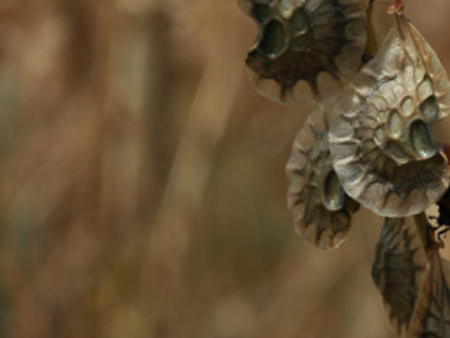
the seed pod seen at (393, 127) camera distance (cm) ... 13
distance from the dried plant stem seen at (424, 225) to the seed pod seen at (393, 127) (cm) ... 1
